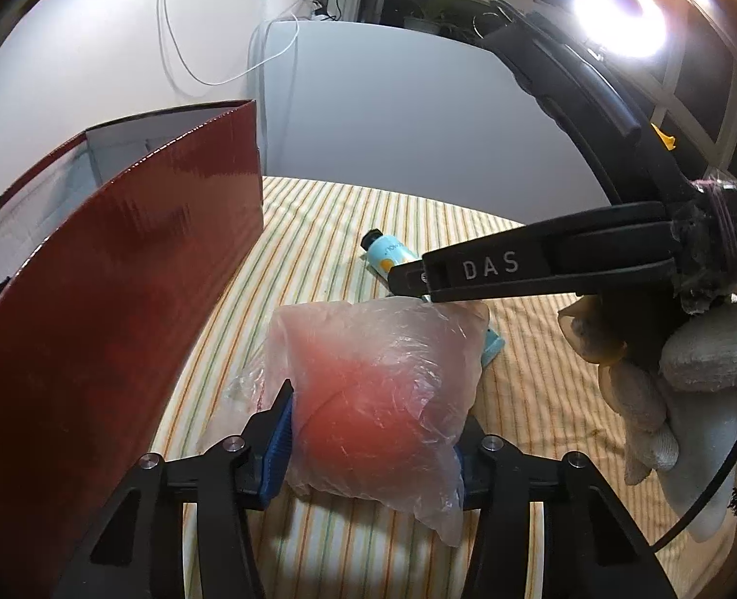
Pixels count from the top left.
1. Given pixel (136, 380) and pixel (254, 181), return the one farther from the camera.
pixel (254, 181)
2. Depth estimate for pixel (459, 475), please.
7.0 cm
3. Depth reading at pixel (490, 371)?
13.9 cm
4. Could you estimate how far pixel (493, 196) is from the camera?
57.6 cm
5. distance from camera to pixel (187, 351)?
12.2 cm
